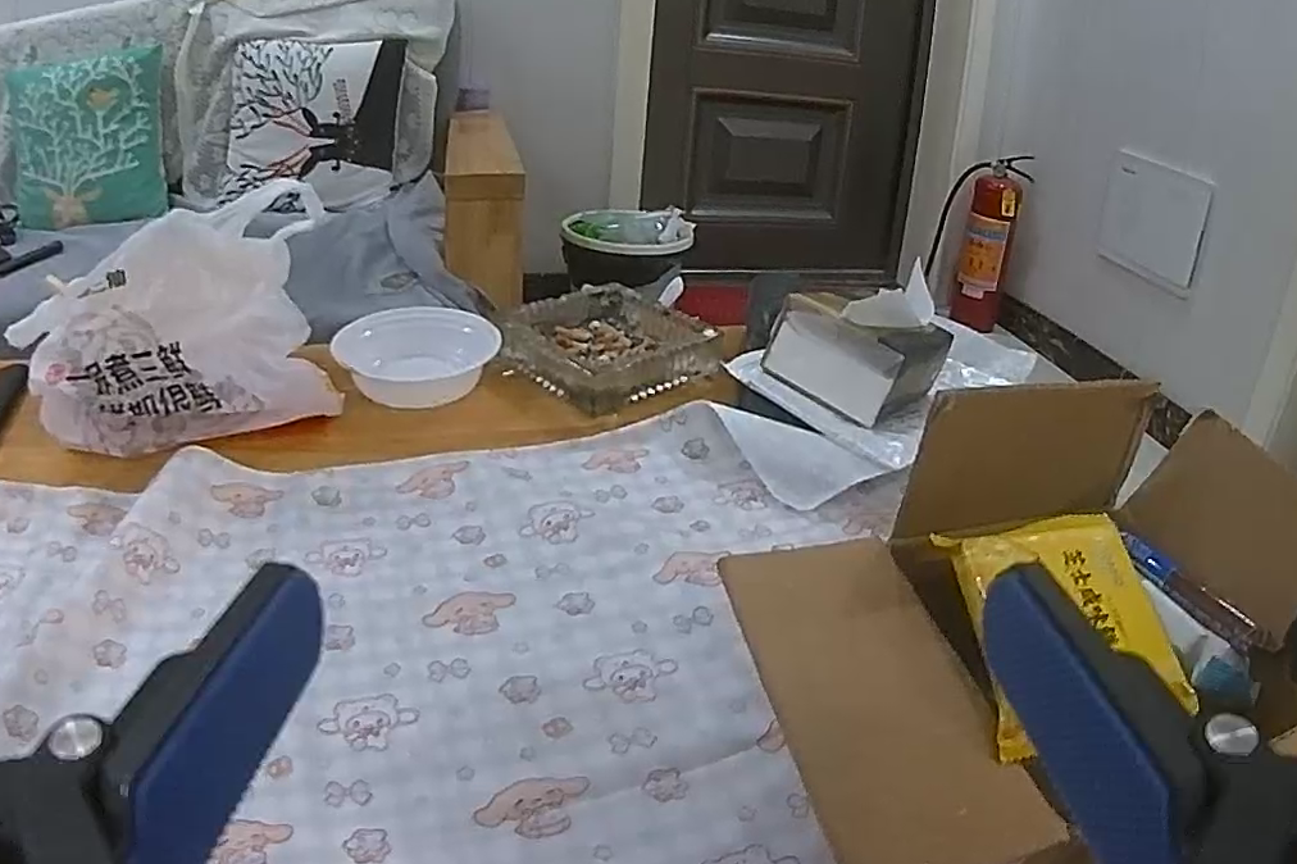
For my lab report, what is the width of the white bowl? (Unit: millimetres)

131

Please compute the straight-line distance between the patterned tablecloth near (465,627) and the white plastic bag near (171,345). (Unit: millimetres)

263

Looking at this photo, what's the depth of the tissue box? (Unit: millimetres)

536

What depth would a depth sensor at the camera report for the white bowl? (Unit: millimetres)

631

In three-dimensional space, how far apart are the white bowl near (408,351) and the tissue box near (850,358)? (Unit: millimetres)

354

